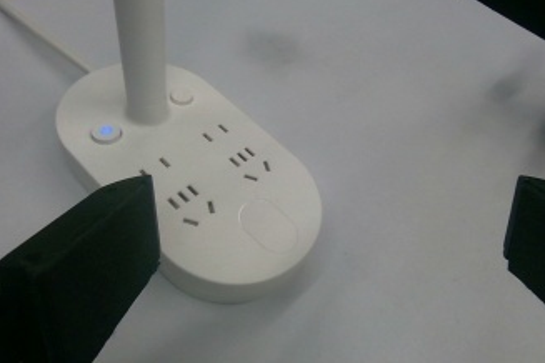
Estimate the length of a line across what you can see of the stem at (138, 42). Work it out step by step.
Actual span ≈ 2.0 cm
Opposite edges: (121, 45), (164, 40)
Span in the image = √((164 - 121)² + (45 - 40)²) = 43 px
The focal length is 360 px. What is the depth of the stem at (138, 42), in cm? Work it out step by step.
Distance = focal length · actual span / span in the image = 360 · 2.0 / 43 = 16.7 cm
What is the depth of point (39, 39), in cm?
27.6
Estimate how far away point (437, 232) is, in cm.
26.1
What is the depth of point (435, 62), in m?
0.404
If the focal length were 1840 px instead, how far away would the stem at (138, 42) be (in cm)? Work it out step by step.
Distance = focal length · actual span / span in the image = 1840 · 2.0 / 43 = 85.6 cm
